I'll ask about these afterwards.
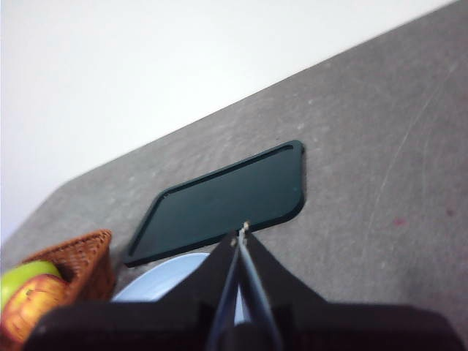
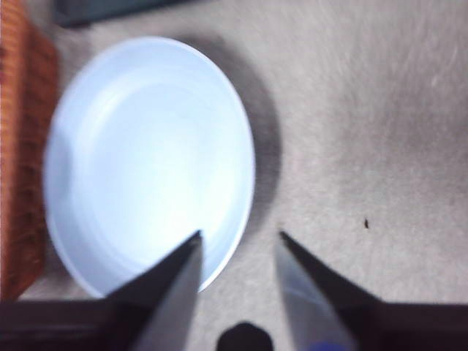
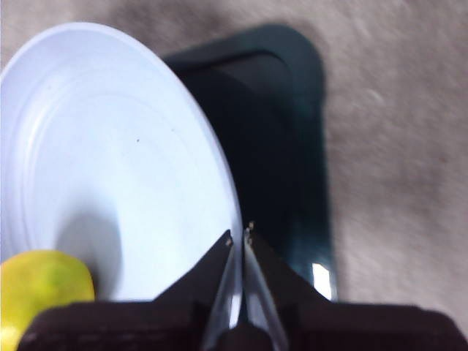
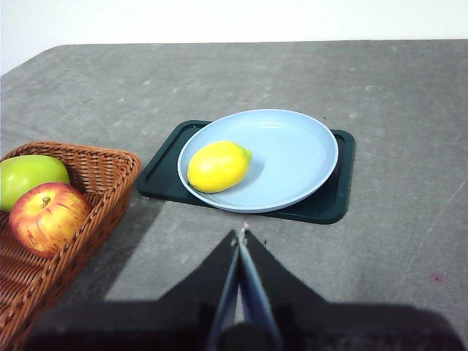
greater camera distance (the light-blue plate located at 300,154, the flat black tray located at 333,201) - the light-blue plate
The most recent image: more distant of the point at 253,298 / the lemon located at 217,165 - the lemon located at 217,165
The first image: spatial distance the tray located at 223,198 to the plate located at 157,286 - 0.146 m
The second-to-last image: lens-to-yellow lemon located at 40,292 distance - 0.158 m
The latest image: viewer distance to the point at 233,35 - 0.766 m
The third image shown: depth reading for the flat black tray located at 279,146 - 0.148 m
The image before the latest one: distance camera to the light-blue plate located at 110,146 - 0.179 m
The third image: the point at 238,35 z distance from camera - 0.150 m
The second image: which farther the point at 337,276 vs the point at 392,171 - the point at 392,171
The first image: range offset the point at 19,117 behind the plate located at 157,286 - 0.594 m
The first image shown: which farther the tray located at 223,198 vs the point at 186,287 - the tray located at 223,198
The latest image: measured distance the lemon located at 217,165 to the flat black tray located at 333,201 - 0.135 m
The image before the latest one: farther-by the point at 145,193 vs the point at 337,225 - 0.028 m
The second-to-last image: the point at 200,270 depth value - 0.095 m
